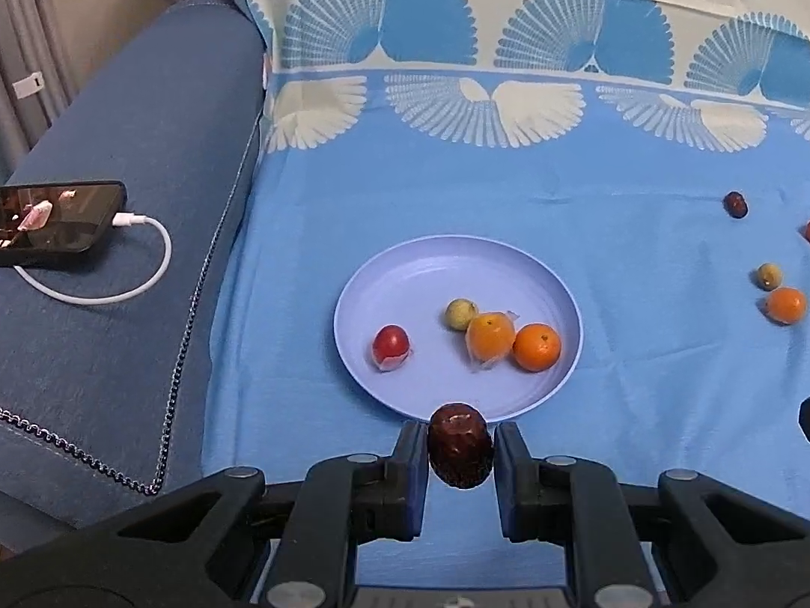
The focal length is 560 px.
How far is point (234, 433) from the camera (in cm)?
37.3
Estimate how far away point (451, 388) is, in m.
0.423
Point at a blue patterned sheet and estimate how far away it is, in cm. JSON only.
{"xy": [630, 219], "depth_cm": 57.8}
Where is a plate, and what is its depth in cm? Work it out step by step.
Pixel: (361, 279)
Edge pixels: (334, 320), (583, 336)
Size in pixels = √((583 − 334)² + (336 − 320)²) = 250 px
Physical size ≈ 20.0 cm
Distance = focal length × physical size / size in pixels = 560 × 20.0 / 250 = 44.8 cm
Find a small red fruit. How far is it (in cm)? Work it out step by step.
Pixel: (391, 344)
Edge pixels: (373, 364), (405, 332)
Size in pixels = √((405 − 373)² + (364 − 332)²) = 45 px
Physical size ≈ 3.4 cm
Distance = focal length × physical size / size in pixels = 560 × 3.4 / 45 = 42.3 cm
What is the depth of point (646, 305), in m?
0.496
